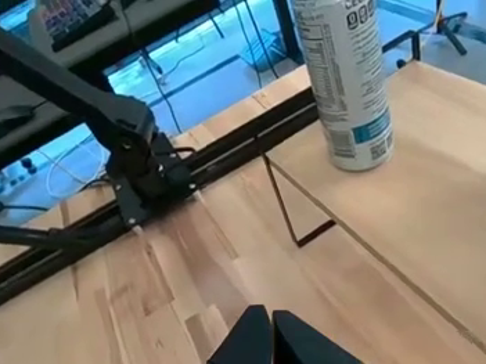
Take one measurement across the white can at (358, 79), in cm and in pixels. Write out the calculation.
Actual span ~ 5.4 cm
Opposite edges: (312, 87), (384, 76)
Span in pixels = sqrt((384 - 312)**2 + (87 - 76)**2) = 73 px
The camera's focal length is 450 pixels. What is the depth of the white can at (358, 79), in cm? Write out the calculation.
Distance from the camera = focal length * actual span / span in pixels = 450 * 5.4 / 73 = 33.3 cm
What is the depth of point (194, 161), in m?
0.748
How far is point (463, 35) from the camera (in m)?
2.262
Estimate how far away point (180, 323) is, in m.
0.556
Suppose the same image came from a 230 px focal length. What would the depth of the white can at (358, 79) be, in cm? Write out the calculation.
Distance from the camera = focal length * actual span / span in pixels = 230 * 5.4 / 73 = 17.0 cm
